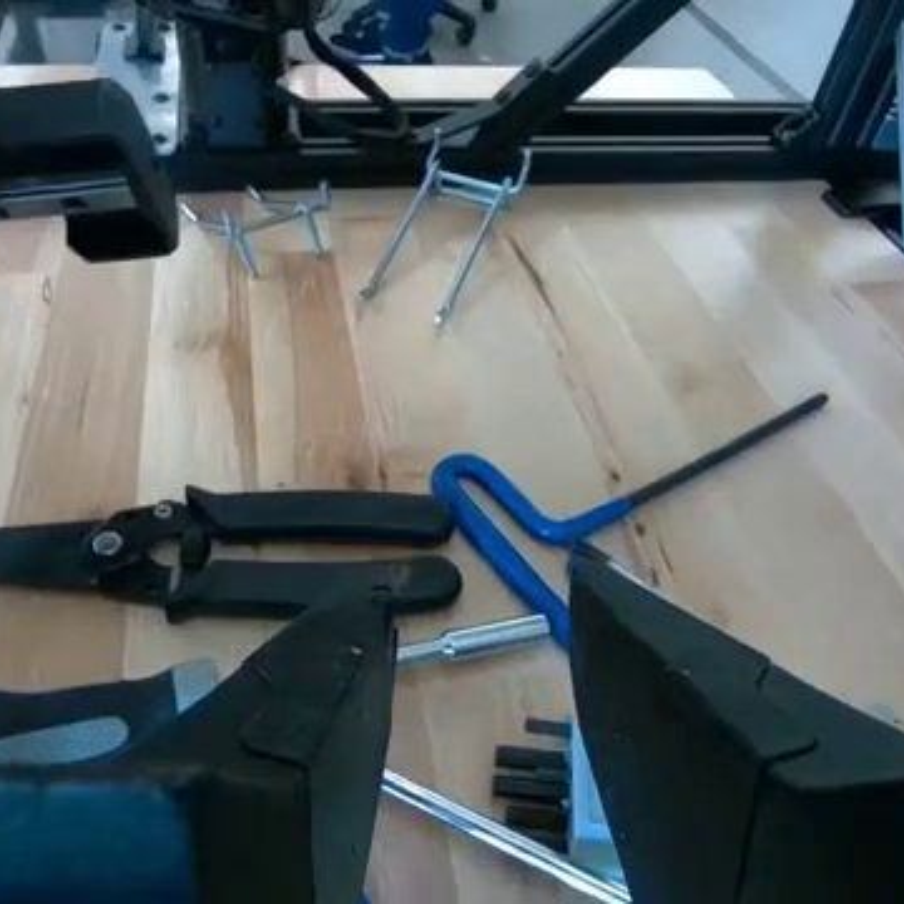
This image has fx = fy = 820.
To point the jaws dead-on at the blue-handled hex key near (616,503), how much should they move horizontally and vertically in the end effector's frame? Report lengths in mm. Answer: right: 62, down: 61
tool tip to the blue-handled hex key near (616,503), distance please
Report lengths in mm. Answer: 198
